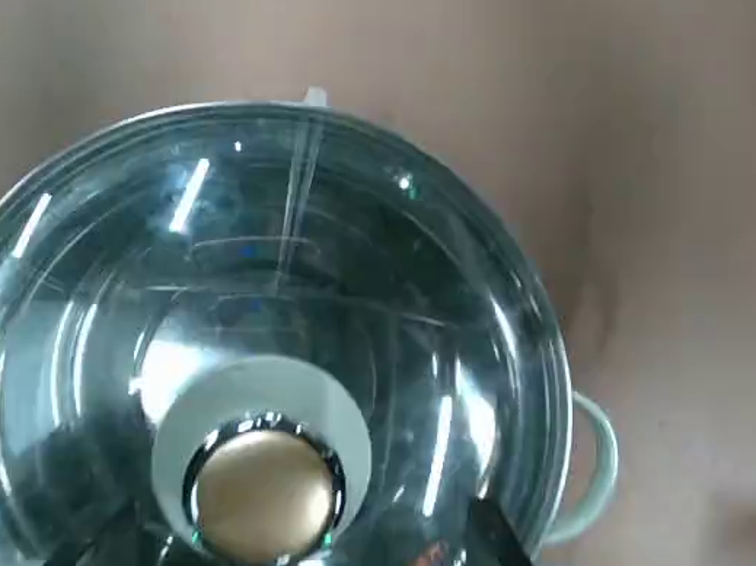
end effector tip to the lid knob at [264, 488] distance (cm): 1.2
